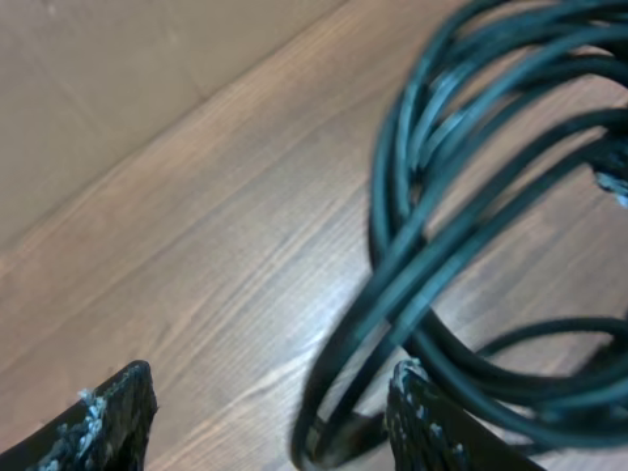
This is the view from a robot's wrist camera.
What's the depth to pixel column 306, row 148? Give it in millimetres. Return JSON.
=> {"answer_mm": 569}
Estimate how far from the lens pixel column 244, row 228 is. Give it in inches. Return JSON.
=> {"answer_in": 21.0}
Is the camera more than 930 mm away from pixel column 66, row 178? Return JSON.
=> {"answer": false}
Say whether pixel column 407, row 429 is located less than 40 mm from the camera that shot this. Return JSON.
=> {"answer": false}
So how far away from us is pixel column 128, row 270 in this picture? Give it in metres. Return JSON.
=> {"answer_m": 0.531}
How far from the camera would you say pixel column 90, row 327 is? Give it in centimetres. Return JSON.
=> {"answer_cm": 50.6}
